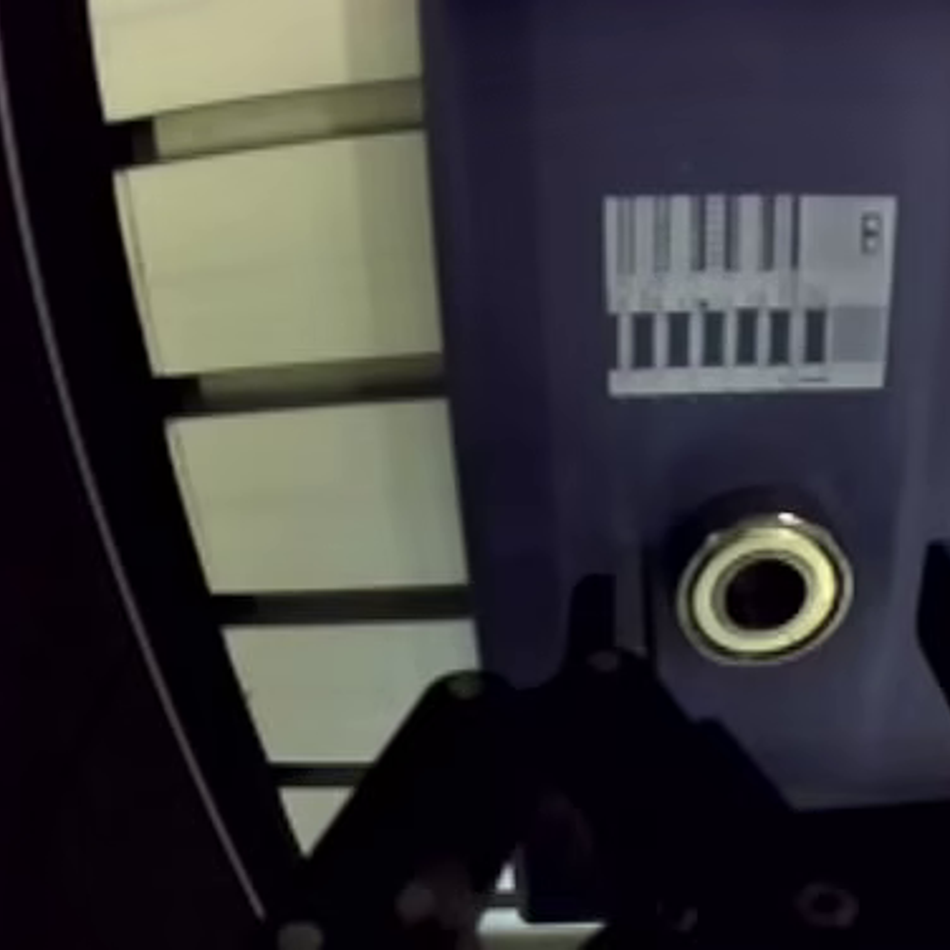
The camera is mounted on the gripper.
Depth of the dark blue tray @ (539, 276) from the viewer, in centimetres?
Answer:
~15.9 cm
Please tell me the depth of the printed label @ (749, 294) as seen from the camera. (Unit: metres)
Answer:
~0.163 m
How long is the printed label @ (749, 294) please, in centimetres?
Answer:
~5.0 cm
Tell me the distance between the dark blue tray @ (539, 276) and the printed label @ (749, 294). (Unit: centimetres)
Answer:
~3.6 cm
